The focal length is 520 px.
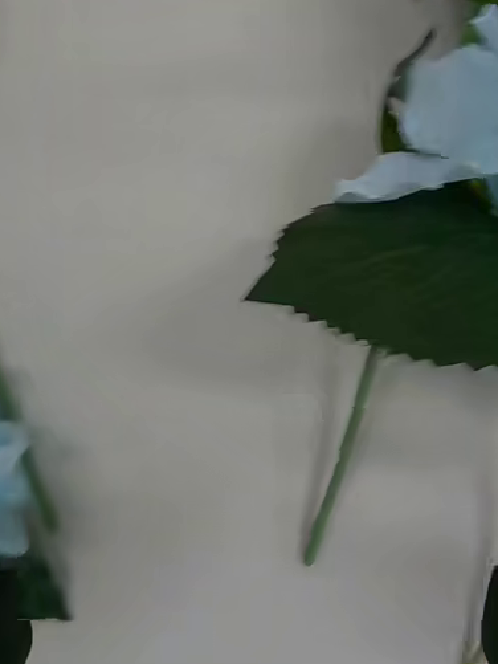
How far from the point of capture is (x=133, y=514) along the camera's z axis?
26.7 cm

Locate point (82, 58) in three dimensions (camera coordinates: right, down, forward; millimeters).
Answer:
(-70, -115, 216)

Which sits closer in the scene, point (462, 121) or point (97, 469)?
point (462, 121)

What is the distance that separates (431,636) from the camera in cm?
26.6

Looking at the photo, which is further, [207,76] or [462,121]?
[207,76]

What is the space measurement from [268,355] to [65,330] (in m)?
0.097

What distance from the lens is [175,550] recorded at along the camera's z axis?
0.269 metres

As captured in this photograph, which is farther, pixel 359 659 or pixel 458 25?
pixel 359 659

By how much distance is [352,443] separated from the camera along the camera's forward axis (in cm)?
24.5

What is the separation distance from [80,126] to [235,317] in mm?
107

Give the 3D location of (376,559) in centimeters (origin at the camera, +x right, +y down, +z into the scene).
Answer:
(6.3, 11.3, 25.9)

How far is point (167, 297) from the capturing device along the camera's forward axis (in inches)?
9.35

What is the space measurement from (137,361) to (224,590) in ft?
0.427

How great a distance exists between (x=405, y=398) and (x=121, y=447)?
0.139 m

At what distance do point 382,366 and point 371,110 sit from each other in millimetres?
109

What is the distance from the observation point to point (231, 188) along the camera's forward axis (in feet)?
0.731

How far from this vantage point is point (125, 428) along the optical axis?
25.5cm

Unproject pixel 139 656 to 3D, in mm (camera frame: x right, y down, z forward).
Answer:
(-61, 180, 288)

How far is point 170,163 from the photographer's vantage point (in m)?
0.223

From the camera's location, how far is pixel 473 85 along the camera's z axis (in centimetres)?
14.9

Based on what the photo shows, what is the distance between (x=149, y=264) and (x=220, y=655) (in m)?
0.214
